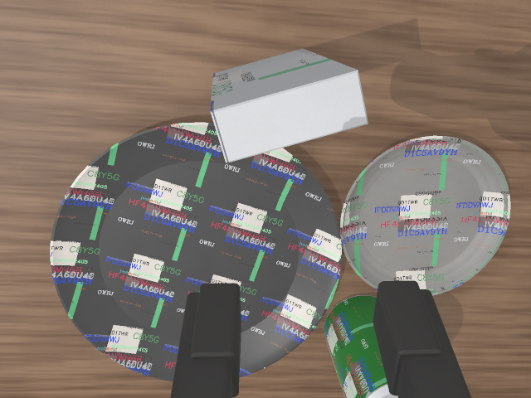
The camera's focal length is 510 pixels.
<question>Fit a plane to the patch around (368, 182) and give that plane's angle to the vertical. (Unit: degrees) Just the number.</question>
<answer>67</answer>
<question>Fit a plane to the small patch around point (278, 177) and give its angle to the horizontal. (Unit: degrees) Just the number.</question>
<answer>22</answer>
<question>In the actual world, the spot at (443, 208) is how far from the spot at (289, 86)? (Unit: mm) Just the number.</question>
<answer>249</answer>
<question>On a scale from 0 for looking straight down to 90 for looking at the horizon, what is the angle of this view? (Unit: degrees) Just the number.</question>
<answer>20</answer>
